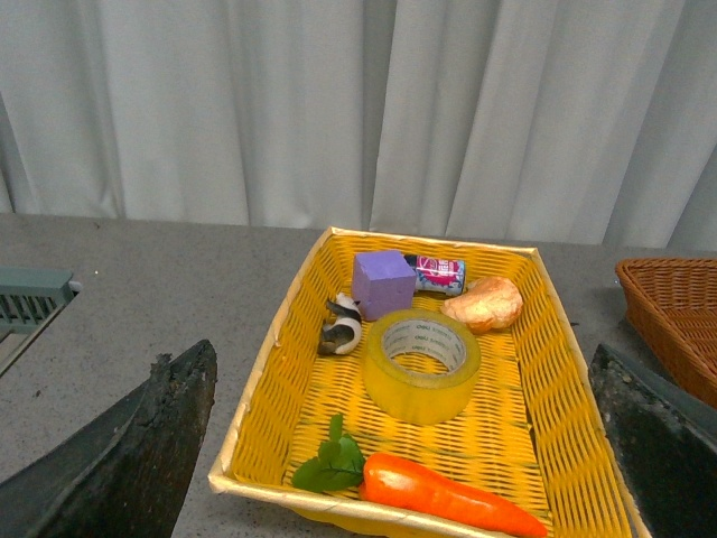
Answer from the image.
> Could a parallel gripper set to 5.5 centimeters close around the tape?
no
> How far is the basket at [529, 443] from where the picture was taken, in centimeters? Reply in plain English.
The camera sees the basket at [529, 443] at a depth of 40.4 centimeters.
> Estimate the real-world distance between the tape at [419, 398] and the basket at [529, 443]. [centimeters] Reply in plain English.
distance from the tape at [419, 398] to the basket at [529, 443] is roughly 11.0 centimeters
